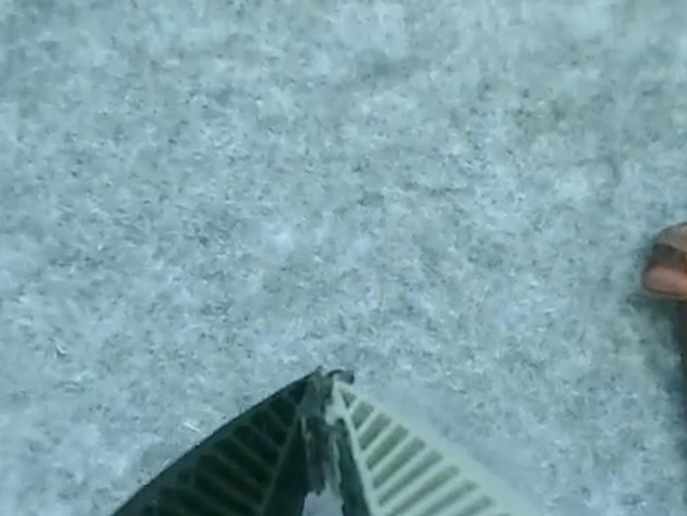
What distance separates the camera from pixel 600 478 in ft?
0.490

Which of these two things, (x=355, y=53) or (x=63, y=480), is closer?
(x=355, y=53)

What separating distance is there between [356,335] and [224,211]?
3.6 centimetres

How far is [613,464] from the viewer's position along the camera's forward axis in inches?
5.85

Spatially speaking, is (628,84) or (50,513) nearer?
(628,84)

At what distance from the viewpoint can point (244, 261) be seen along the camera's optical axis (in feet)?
0.480

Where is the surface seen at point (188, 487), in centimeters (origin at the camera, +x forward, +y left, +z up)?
(10.2, 2.1, -3.2)

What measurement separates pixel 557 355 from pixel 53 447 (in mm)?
106

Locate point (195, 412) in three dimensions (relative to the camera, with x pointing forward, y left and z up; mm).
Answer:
(153, 31, -32)

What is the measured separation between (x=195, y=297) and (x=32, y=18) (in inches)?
2.35

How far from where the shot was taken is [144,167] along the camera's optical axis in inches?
5.69

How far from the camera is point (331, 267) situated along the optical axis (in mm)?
145

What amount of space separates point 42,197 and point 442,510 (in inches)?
3.90

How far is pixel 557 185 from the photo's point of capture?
13.9 cm

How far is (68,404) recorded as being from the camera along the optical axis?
155mm

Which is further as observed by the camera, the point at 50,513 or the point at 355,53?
the point at 50,513

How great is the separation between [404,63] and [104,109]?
2.26 inches

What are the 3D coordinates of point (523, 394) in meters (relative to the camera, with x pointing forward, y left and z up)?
(0.147, -0.036, -0.027)

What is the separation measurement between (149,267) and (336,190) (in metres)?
0.041

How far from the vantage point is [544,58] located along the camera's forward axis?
0.135m

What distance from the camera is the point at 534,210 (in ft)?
0.461
